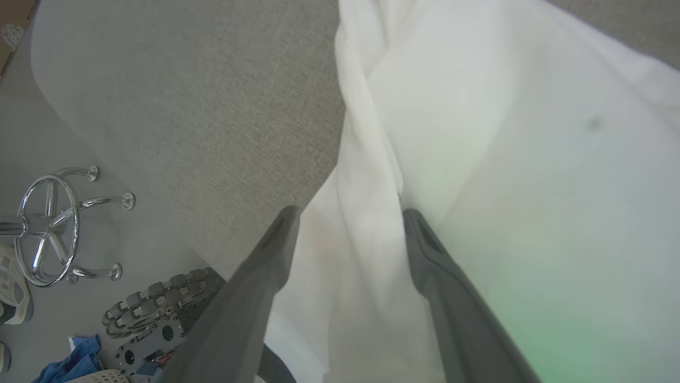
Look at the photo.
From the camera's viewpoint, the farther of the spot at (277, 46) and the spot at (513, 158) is the spot at (277, 46).
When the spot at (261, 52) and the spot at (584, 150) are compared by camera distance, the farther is the spot at (261, 52).
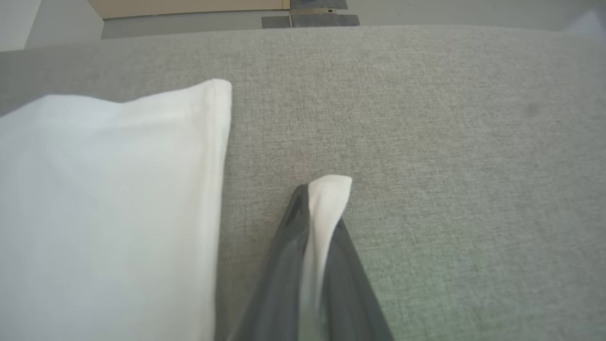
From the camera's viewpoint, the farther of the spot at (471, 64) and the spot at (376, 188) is the spot at (471, 64).
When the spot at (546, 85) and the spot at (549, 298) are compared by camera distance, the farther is the spot at (546, 85).
